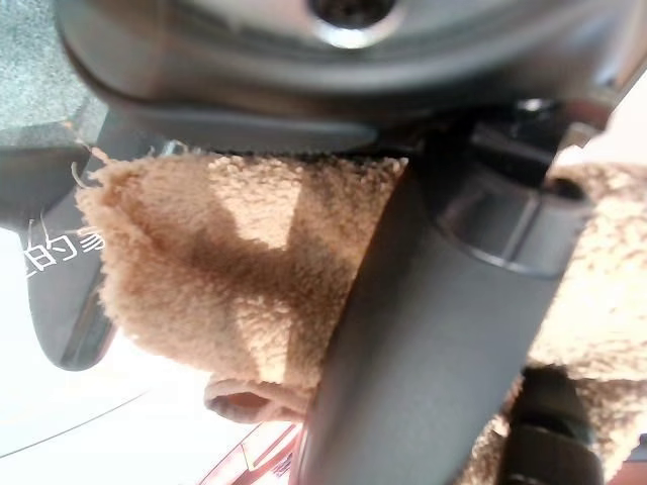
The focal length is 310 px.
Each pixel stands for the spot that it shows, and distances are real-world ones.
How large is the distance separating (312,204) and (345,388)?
0.040 metres

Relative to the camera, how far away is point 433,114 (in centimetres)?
5.2

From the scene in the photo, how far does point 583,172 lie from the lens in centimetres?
6.5

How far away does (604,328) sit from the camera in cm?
7.1

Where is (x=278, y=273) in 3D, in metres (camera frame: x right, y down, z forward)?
(-0.014, 0.004, 0.073)

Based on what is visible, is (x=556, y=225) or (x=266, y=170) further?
(x=266, y=170)

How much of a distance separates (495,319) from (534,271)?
1.0 centimetres

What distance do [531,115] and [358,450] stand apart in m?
0.070

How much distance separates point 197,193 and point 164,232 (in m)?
0.013

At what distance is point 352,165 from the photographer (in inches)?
2.70

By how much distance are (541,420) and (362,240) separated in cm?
6.0

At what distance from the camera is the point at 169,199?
7.1 centimetres

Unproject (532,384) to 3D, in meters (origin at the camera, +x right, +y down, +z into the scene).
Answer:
(0.050, 0.033, 0.079)

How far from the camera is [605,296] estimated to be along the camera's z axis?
2.65 inches

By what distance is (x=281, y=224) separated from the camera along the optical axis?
0.071 meters

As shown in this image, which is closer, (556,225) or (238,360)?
(556,225)

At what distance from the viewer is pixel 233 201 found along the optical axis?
6.9 centimetres

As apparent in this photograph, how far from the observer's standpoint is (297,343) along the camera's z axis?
0.075 metres

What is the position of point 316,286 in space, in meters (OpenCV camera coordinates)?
(-0.005, 0.007, 0.073)

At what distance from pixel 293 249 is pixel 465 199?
39 millimetres
